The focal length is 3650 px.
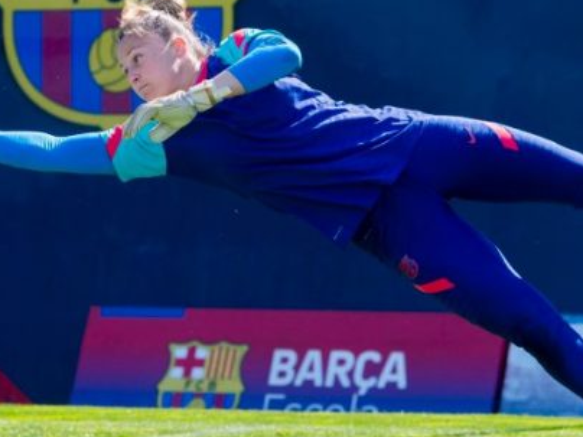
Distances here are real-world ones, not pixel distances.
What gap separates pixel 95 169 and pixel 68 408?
19.9 ft

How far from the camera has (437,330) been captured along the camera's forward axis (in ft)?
58.8

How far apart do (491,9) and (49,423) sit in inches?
159

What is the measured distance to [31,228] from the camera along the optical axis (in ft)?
61.3

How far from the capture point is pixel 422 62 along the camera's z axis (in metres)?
17.8

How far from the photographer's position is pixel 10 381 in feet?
61.3

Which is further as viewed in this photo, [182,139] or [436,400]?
[436,400]

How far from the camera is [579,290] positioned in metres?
17.6

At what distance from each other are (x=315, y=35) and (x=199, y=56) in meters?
7.22

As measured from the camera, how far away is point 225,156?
10312mm

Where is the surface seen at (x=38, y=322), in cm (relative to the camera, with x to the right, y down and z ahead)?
(-129, 53, 1866)

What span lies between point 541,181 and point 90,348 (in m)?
8.65

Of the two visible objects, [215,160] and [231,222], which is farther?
[231,222]

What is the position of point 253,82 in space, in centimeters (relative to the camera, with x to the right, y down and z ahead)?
(-11, -37, 1005)

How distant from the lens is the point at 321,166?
405 inches

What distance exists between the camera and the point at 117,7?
18.3 meters

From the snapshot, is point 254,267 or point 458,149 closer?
point 458,149

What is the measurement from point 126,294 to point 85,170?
7.93m

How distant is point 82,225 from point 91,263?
0.20 metres

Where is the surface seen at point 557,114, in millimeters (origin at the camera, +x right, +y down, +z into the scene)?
(1275, -498, 17494)

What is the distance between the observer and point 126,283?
18.5m
